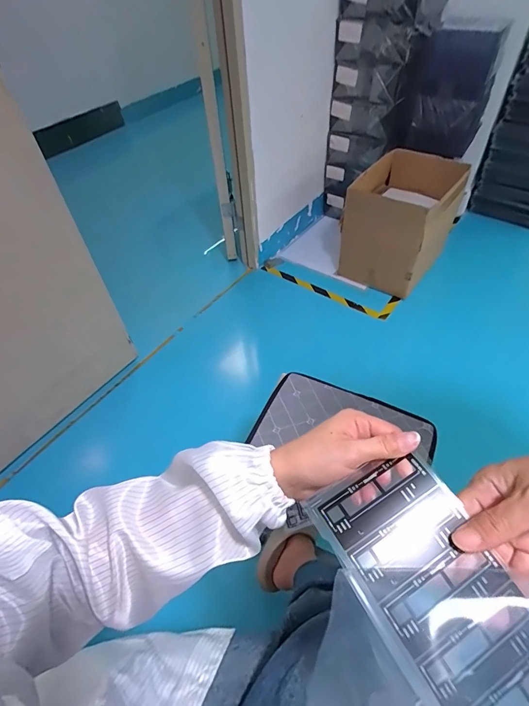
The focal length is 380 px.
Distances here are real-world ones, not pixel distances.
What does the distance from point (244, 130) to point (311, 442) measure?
1.326 m

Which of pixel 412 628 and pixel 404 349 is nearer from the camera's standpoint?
pixel 412 628

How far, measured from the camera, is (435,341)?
2.176 m

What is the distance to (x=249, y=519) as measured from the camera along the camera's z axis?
0.298m

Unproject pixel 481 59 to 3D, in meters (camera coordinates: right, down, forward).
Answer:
(0.818, -1.105, 1.423)

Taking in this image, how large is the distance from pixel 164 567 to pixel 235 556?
59 mm

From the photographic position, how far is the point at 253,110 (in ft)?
5.011

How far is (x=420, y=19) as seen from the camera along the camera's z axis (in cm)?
139.1

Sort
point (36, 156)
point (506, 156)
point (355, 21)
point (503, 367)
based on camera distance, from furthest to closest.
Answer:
point (503, 367), point (506, 156), point (355, 21), point (36, 156)

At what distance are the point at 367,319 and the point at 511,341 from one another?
0.777 meters

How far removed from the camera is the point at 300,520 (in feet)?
2.098

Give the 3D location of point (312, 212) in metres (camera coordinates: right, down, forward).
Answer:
(0.265, -0.771, 2.068)

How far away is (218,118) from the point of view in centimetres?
136.3

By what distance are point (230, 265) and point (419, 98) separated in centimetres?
106.7

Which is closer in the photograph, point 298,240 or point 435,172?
point 435,172

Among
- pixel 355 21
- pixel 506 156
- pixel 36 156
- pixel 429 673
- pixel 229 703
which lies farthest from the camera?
pixel 506 156

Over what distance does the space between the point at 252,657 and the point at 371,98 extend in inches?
76.10

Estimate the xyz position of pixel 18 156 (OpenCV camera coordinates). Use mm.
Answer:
(-456, -364, 698)

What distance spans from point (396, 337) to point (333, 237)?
0.715 meters

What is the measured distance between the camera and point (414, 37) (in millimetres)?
1440

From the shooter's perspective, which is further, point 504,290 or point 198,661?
point 504,290

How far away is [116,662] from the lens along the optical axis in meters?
0.418

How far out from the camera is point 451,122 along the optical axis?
5.085ft
